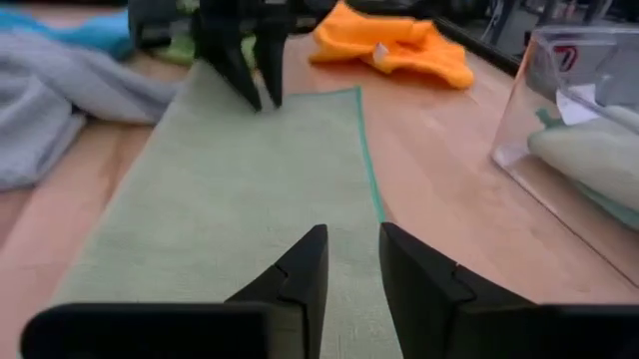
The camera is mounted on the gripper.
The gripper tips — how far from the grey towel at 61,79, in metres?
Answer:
0.266 metres.
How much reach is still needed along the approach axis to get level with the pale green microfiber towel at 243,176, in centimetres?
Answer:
13.6 centimetres.
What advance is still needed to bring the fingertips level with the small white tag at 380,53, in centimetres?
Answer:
34.6 centimetres.
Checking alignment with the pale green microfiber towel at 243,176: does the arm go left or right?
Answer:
Left.
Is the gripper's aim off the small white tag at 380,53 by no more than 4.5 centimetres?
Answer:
No.
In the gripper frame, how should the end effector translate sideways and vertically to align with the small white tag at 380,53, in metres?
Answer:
0.065 metres to the right and 0.064 metres up.
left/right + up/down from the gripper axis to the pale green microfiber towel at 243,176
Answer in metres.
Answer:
0.070 metres to the left and 0.027 metres down.
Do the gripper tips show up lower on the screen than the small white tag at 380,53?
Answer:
Yes.
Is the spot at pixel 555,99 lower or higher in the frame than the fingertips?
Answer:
Higher.
